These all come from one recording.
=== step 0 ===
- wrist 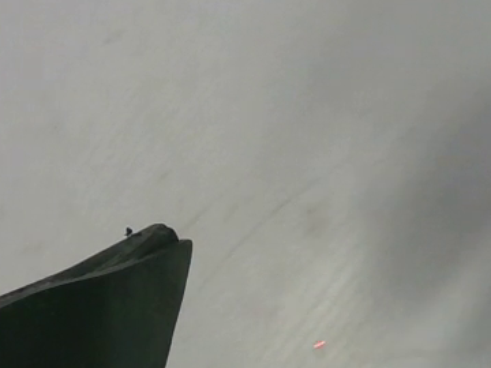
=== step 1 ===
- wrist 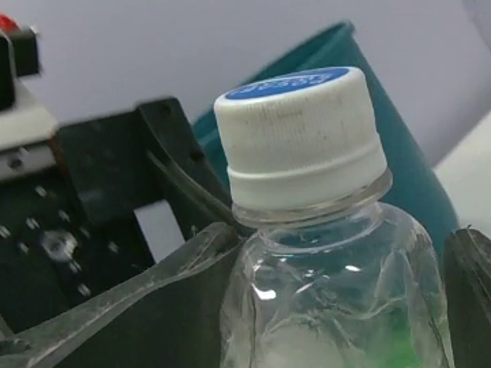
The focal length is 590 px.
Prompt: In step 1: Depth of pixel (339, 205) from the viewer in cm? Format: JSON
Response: {"value_cm": 10.8}

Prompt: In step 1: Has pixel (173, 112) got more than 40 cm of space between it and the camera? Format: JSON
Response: {"value": false}

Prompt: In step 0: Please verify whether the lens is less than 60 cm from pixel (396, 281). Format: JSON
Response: {"value": true}

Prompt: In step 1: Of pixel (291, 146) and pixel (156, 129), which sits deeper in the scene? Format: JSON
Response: {"value": "pixel (156, 129)"}

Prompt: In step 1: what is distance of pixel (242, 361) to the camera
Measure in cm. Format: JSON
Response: {"value_cm": 12.0}

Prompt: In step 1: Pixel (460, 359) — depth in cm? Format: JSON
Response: {"value_cm": 12.3}

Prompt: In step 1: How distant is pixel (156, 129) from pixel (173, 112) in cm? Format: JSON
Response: {"value_cm": 1.5}

